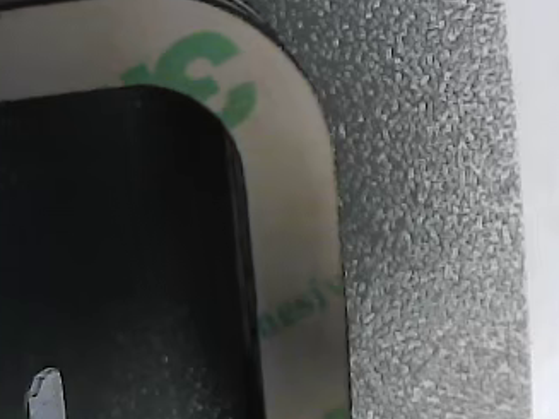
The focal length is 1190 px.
the textured mat at (426,204) depth estimate: 0.158 metres
point (311,23) depth from viewpoint: 0.150 metres
depth reading for point (67,146): 0.152 metres
